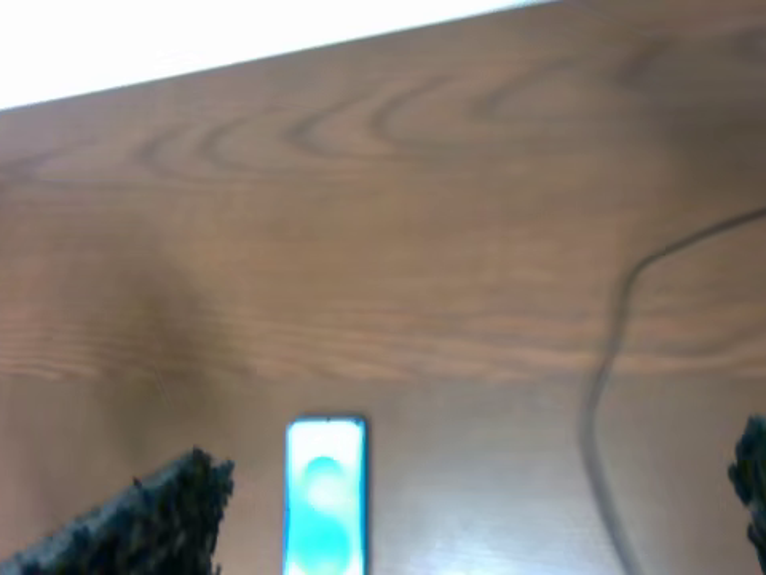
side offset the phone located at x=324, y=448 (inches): 5 left
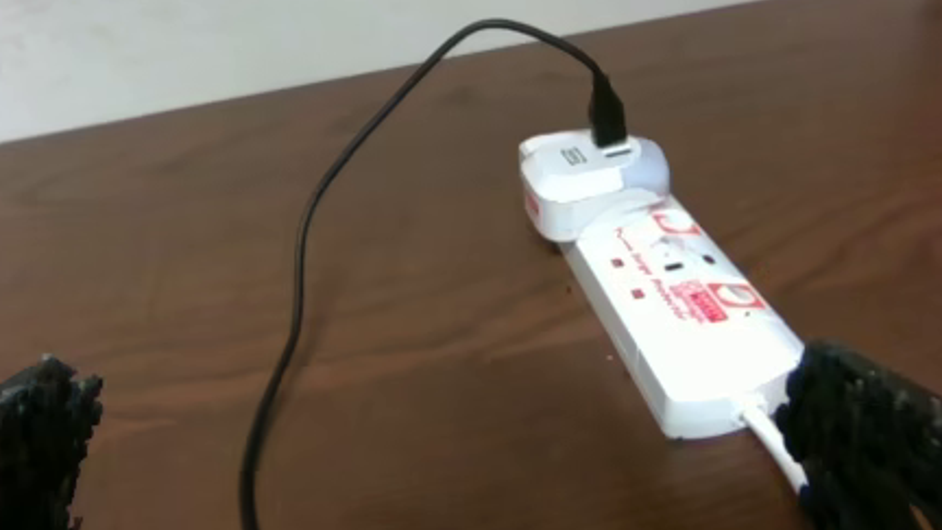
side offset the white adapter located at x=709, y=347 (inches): 5 right
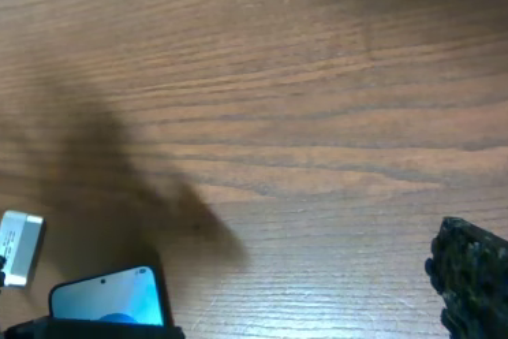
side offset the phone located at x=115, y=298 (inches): 2 left
